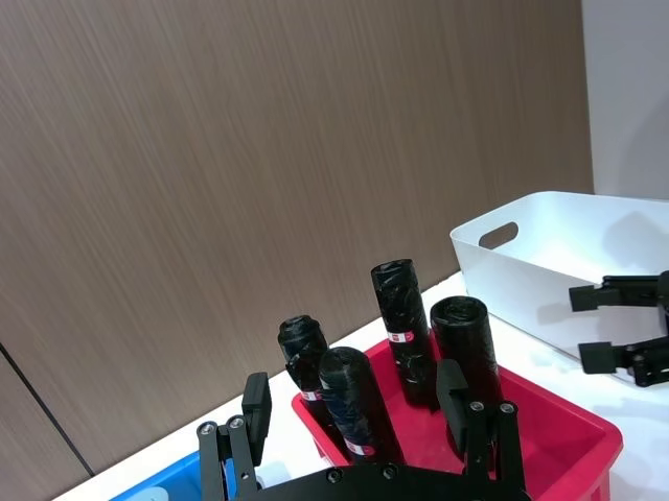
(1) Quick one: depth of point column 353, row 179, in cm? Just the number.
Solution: 60.7
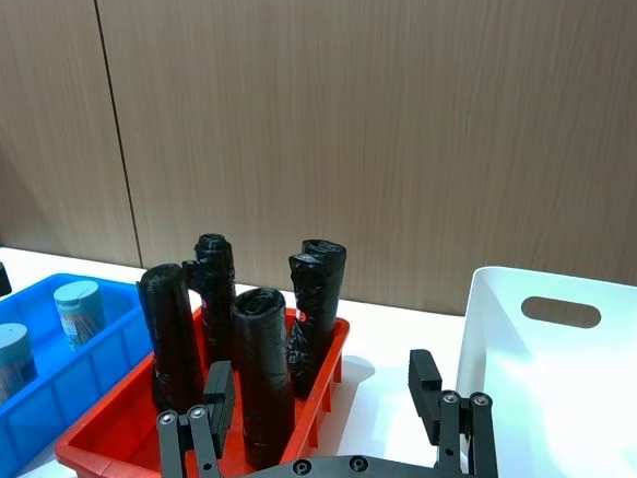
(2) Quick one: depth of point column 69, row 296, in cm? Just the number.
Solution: 49.9
